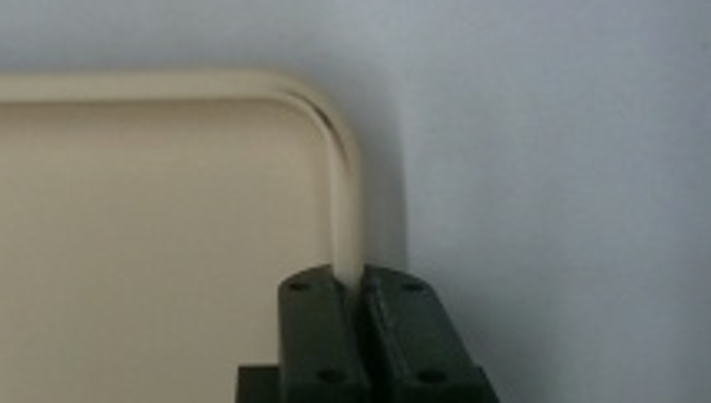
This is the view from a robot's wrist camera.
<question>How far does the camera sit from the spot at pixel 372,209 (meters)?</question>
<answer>0.117 m</answer>
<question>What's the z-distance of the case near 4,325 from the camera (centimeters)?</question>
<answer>13.1 cm</answer>
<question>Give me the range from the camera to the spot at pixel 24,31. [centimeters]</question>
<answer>13.3 cm</answer>
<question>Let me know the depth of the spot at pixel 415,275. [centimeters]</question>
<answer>12.6 cm</answer>
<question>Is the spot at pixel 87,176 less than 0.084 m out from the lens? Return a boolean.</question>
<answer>false</answer>
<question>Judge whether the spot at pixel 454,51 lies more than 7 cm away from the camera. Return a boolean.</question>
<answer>true</answer>
